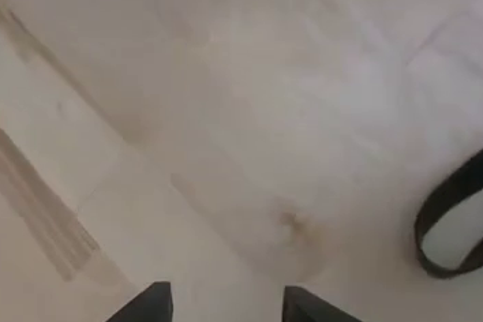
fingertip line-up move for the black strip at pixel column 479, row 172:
Right: 8.5 centimetres, up: 2.2 centimetres
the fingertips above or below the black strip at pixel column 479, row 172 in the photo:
Below
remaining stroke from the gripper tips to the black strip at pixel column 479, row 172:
4.6 centimetres
